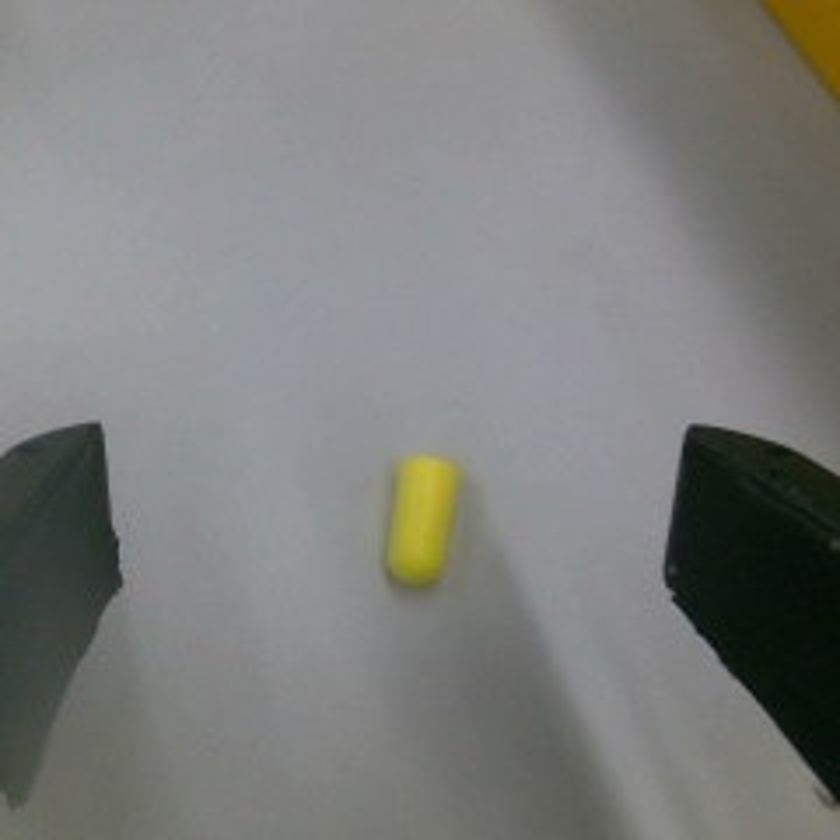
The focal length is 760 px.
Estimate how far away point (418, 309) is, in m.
0.178
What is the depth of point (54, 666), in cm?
8.0
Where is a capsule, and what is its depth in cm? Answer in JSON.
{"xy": [428, 481], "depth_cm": 14.9}
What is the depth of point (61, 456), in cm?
8.9
